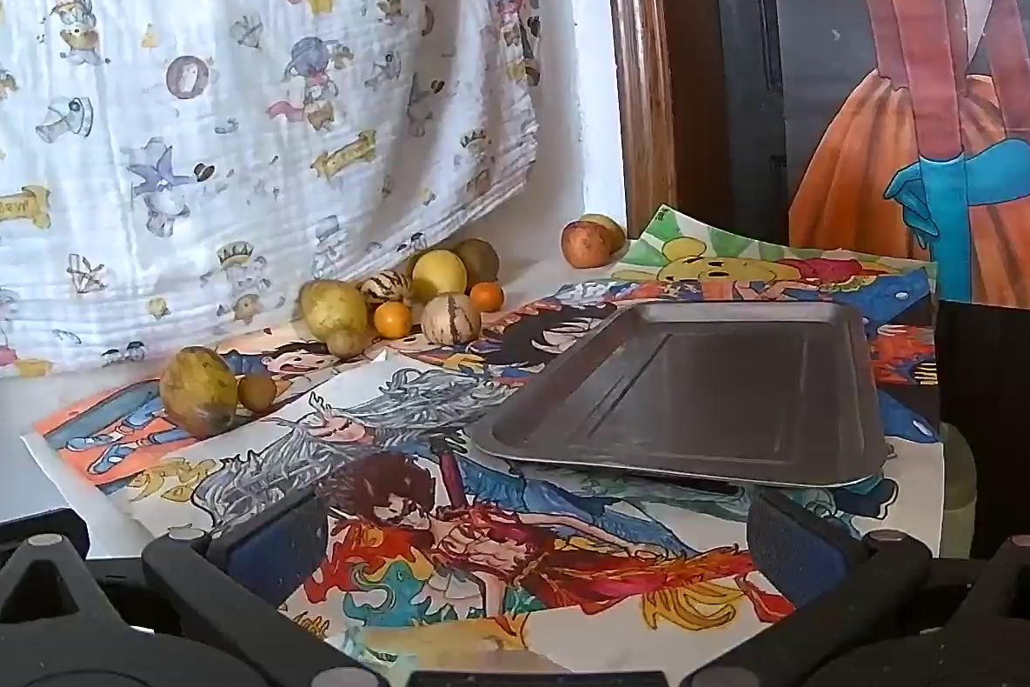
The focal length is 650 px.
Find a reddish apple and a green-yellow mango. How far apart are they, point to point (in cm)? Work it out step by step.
Reddish apple: pixel (586, 243), depth ≈ 79.2 cm
Green-yellow mango: pixel (333, 306), depth ≈ 52.7 cm
Offset in the image plane ≈ 24.8 cm
Depth offset = 79.2 - 52.7 = 26.5 cm
Distance = sqrt(offset in the image plane^2 + depth offset^2) = sqrt(24.8^2 + 26.5^2) = 36.3 cm
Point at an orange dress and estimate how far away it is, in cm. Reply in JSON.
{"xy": [962, 107], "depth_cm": 75.5}
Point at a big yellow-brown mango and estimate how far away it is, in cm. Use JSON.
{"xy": [201, 389], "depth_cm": 35.7}
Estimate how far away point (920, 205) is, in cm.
83.8
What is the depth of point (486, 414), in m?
0.35
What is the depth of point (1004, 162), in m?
0.74
